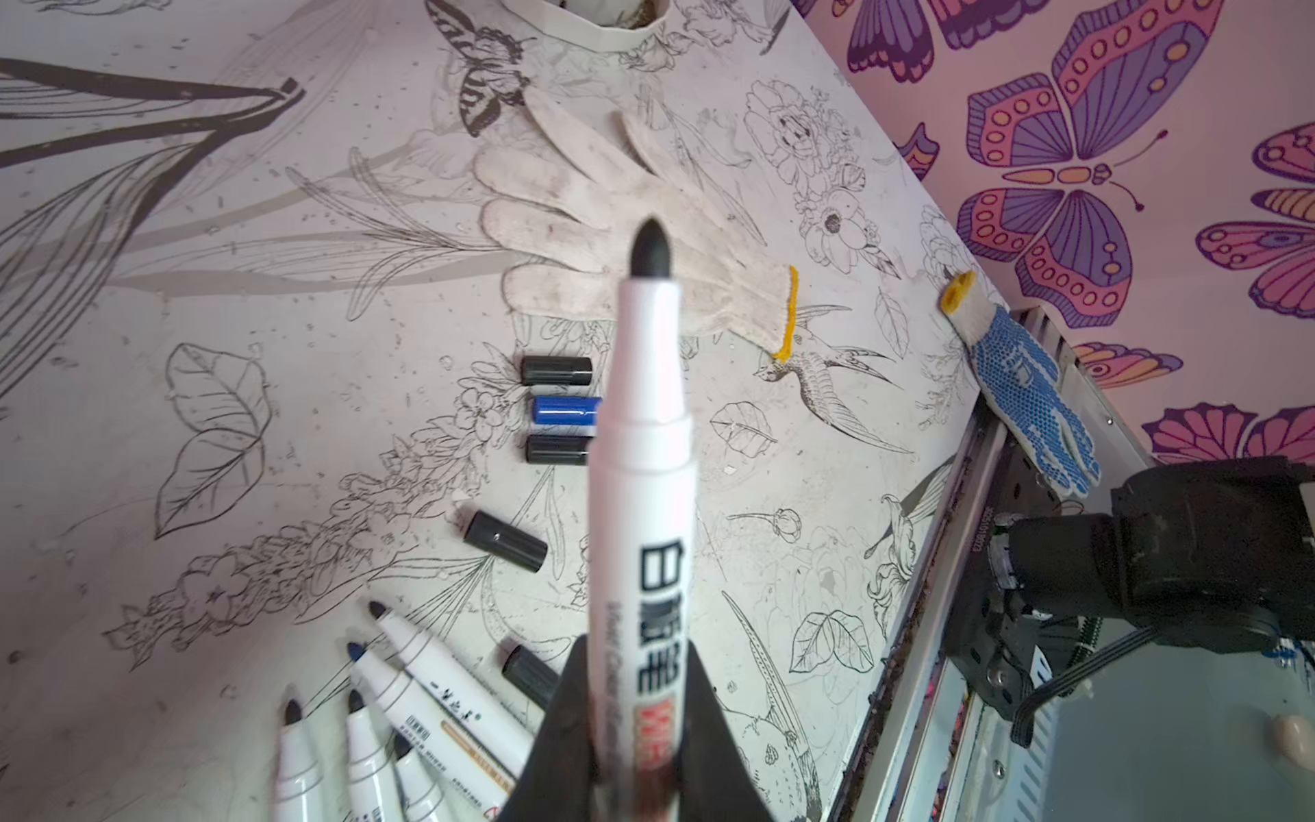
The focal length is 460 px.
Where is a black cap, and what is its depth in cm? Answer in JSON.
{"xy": [490, 535], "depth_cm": 19.2}
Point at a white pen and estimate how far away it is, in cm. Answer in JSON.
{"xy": [641, 786], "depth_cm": 6.0}
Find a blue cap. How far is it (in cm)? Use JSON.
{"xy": [555, 409], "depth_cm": 22.1}
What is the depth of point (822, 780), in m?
0.243
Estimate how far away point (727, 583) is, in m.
0.248
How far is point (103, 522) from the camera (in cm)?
15.1
